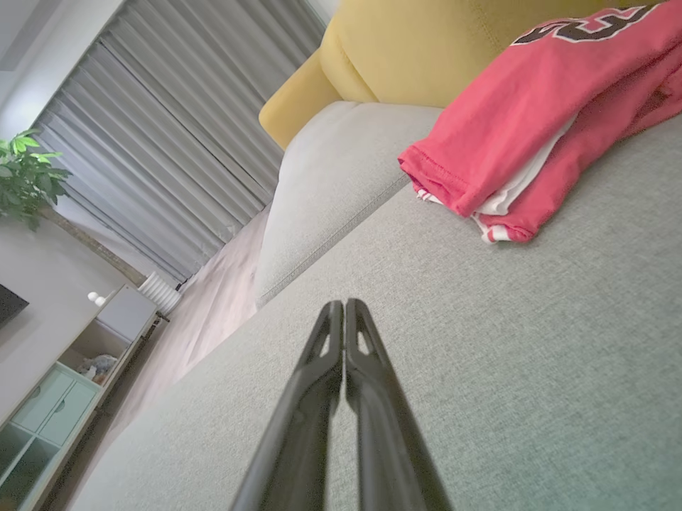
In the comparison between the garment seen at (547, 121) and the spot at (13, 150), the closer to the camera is the garment seen at (547, 121).
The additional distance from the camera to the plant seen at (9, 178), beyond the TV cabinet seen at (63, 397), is 2.4 ft.
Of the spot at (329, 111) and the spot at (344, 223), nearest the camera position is the spot at (344, 223).
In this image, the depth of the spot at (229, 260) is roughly 10.0 ft.
